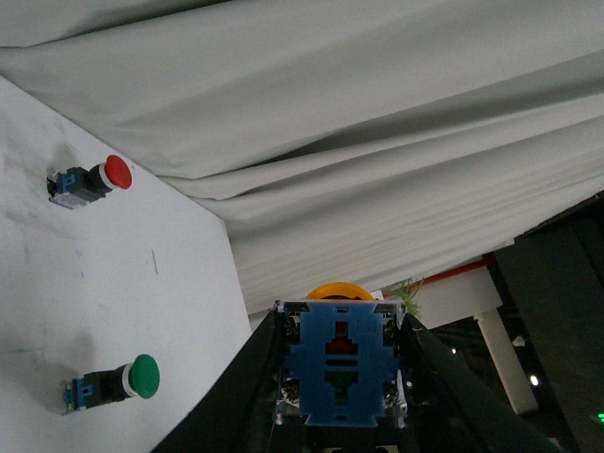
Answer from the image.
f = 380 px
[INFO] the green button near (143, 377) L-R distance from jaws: 15 cm left
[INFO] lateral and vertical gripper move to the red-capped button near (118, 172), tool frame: 21 cm left, 8 cm down
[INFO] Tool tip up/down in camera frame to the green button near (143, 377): down
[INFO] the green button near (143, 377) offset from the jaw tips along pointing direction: 15 cm
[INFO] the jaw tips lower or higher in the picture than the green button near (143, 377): higher
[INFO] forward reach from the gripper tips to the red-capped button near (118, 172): 31 cm
